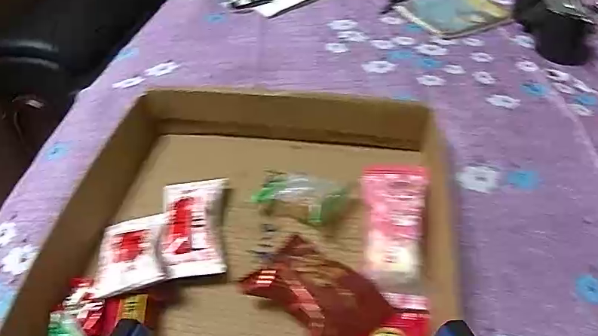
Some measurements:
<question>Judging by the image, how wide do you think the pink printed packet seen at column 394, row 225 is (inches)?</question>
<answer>1.2</answer>
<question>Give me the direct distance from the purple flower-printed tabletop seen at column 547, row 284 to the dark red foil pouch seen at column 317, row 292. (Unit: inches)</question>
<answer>5.3</answer>
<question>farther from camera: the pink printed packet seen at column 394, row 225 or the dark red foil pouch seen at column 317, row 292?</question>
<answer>pink printed packet</answer>
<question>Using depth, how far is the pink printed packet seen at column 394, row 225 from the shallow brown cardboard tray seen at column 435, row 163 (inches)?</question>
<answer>2.0</answer>
